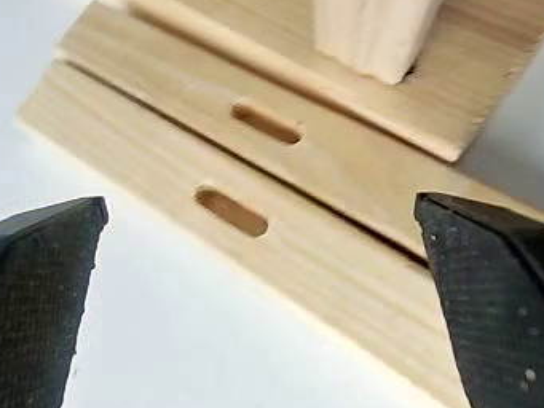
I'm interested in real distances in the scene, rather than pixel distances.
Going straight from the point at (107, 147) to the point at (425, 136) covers 0.124 metres.
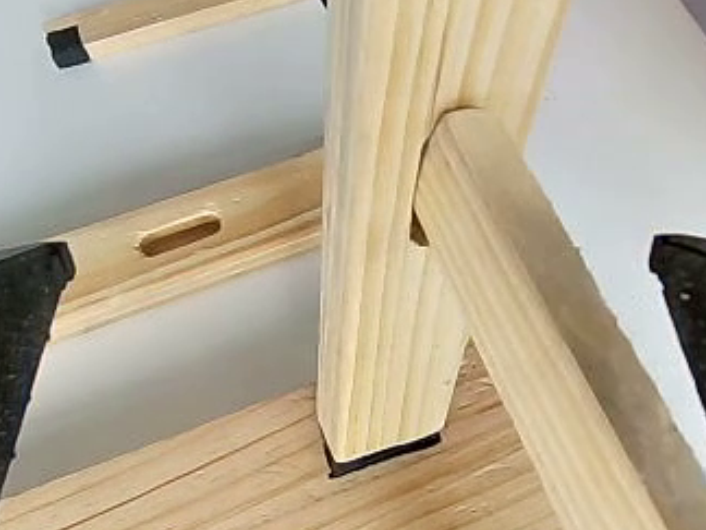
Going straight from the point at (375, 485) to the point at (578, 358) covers 0.126 metres.
